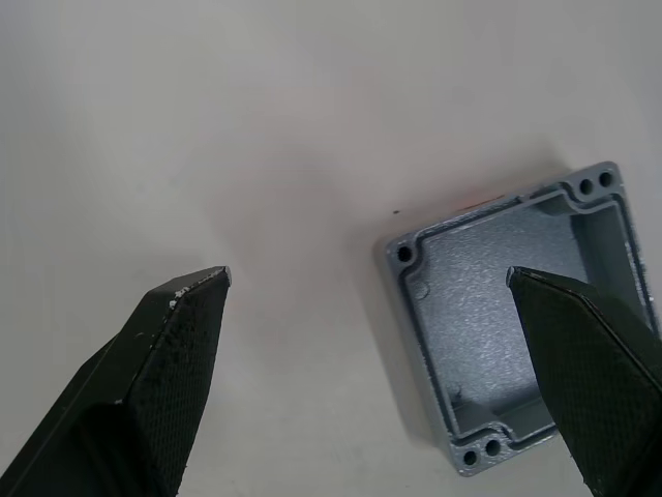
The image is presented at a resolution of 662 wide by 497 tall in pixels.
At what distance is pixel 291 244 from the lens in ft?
0.391

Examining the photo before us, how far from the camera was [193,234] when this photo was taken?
0.379 ft

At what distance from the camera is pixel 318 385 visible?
11.9 cm

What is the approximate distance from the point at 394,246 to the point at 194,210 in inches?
2.25

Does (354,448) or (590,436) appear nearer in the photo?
(590,436)

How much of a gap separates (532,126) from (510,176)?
0.018 m

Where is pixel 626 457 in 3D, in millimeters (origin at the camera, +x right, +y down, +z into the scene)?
(44, 32, 60)

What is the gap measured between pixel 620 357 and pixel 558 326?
1.8cm

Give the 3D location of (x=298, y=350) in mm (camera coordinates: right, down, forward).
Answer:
(-10, 30, 118)

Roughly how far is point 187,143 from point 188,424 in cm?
7.6

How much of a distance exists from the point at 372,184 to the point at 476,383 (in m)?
0.070

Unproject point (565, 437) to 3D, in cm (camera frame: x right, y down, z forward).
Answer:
(4.5, 3.7, 7.8)

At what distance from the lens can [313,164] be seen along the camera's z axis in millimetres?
121

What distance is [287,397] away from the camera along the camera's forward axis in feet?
0.384

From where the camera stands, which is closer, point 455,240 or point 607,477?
point 607,477

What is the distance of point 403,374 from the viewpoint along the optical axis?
4.88 inches

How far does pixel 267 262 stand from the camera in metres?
0.118

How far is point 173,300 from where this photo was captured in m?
0.071

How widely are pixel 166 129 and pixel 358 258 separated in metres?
0.066

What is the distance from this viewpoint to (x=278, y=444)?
11.6 centimetres
